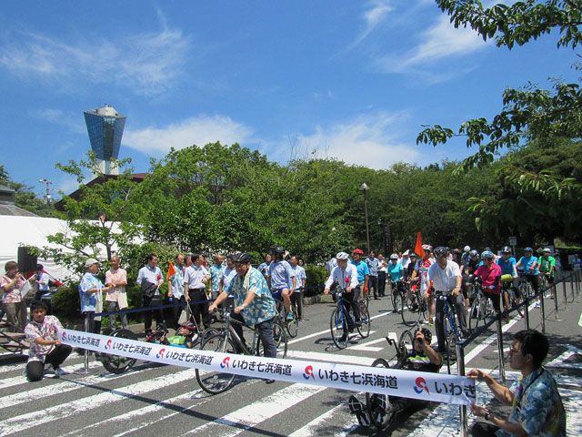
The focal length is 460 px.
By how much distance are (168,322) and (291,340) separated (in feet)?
12.8

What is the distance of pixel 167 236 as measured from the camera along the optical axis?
17.0 metres

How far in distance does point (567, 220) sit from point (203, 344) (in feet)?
15.5

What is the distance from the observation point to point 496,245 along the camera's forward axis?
40719 mm

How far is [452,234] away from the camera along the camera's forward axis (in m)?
42.8

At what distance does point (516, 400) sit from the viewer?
3.46 meters

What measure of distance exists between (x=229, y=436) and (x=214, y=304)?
2.20 meters

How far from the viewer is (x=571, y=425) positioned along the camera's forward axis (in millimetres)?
4852

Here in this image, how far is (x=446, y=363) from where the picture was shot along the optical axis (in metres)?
7.22

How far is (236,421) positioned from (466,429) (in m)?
2.57

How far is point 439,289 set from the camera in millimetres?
8523

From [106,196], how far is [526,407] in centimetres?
1254

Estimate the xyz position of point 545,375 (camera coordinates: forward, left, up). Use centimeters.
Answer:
(330, -182, -112)

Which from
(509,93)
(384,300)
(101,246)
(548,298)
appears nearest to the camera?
(509,93)

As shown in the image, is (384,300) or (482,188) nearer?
(384,300)

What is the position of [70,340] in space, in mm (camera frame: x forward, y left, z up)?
(7441, 3564, -1977)

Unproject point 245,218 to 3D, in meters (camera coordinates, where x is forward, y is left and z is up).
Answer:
(18.80, 1.87, -0.02)

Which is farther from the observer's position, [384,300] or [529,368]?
[384,300]

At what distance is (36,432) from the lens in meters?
5.14

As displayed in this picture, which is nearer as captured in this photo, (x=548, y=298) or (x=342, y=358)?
(x=342, y=358)

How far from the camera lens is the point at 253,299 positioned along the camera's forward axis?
6949 millimetres

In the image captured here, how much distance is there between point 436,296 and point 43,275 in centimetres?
1042

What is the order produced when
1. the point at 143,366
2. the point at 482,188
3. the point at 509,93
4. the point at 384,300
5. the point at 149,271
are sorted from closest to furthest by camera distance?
the point at 509,93, the point at 143,366, the point at 149,271, the point at 384,300, the point at 482,188
